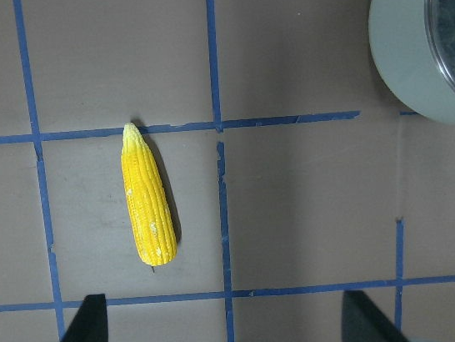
1. Quick check: is the gripper on the right side of the lid?
1: No
2: Yes
1: No
2. Gripper needs clearance from the corn. Right or left?
1: left
2: right
2: right
3. Would moving the gripper ahead by 120 mm leave its fingertips short of the lid?
1: Yes
2: No
1: Yes
4. Image-space vertical direction needed to move the corn onto the lid: up or down?
1: down
2: up
2: up
